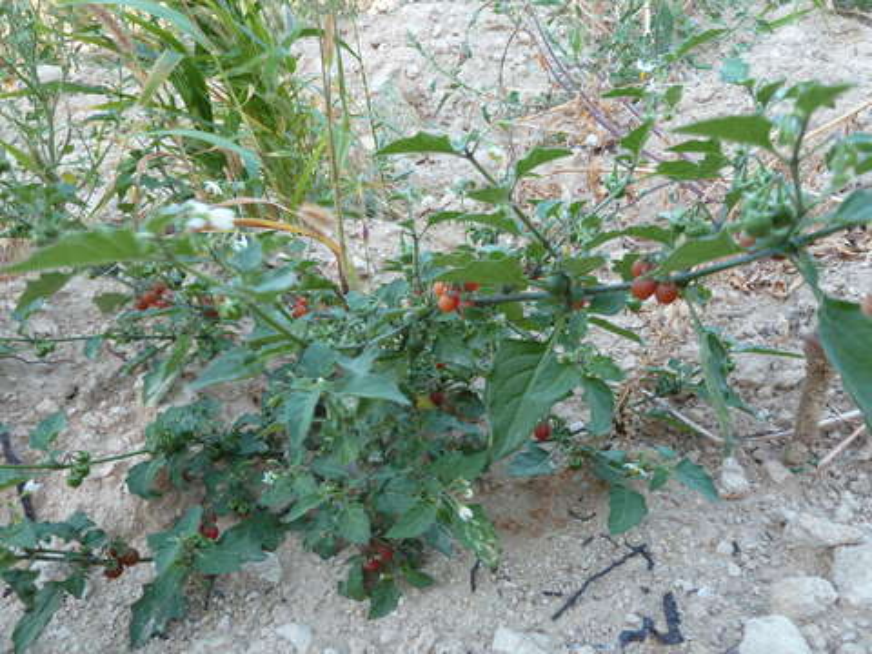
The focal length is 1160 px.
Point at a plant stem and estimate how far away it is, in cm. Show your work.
Location: (676, 277)
Edges: (476, 302), (851, 226)
Apparent span = √((851 − 476)² + (302 − 226)²) = 383 px
Real span ≈ 14.4 cm
Depth = focal length × real span ÷ apparent span = 1160 × 14.4 ÷ 383 = 43.6 cm
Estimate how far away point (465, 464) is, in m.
0.454
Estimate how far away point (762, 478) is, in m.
0.509
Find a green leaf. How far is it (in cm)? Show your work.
Location: (524, 391)
Edges: (493, 458), (545, 346)
Apparent span = √((545 − 493)² + (458 − 346)²) = 123 px
Real span ≈ 4.6 cm
Depth = focal length × real span ÷ apparent span = 1160 × 4.6 ÷ 123 = 43.4 cm
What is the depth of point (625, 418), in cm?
54.2
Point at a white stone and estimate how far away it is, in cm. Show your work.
Location: (820, 533)
Edges: (785, 529), (862, 536)
Apparent span = √((862 − 785)² + (536 − 529)²) = 77 px
Real span ≈ 3.1 cm
Depth = focal length × real span ÷ apparent span = 1160 × 3.1 ÷ 77 = 46.7 cm
